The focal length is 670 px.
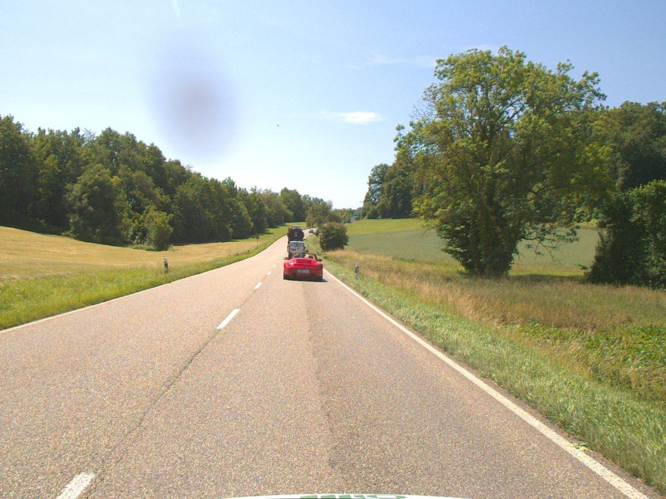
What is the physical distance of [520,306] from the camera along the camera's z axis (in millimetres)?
29237

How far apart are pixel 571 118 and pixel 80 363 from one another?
200ft

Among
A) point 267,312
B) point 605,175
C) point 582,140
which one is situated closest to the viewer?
point 267,312

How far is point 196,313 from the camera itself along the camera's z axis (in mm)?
15220

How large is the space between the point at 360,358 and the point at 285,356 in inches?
42.2

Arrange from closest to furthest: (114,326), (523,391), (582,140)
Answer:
(523,391) → (114,326) → (582,140)

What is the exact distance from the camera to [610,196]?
59.0 m

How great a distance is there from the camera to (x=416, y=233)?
6551 centimetres

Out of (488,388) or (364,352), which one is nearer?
(488,388)

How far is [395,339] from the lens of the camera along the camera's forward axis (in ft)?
38.9

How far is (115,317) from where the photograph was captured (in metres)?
13.9

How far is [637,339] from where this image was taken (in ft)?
74.6

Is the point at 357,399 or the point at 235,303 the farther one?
the point at 235,303

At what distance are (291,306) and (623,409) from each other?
12200mm

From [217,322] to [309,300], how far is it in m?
6.80

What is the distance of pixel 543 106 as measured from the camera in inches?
2242

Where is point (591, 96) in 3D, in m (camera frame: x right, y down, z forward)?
(21.32, -12.00, 55.83)

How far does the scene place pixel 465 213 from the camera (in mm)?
65291

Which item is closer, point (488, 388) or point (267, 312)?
point (488, 388)

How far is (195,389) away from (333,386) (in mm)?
1491

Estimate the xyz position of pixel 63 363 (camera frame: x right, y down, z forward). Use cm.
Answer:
(-343, 138, 846)

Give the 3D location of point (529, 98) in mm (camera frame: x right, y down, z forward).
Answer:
(16792, -12302, 57821)

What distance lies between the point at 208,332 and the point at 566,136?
5548 cm
